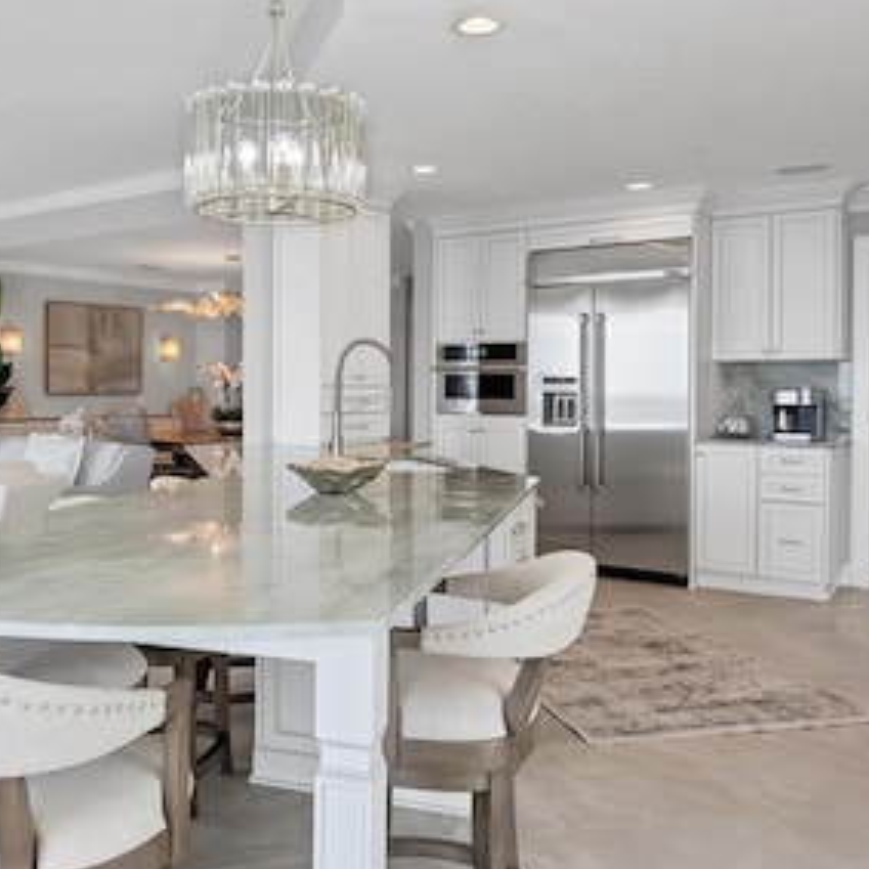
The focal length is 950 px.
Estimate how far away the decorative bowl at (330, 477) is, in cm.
271.4
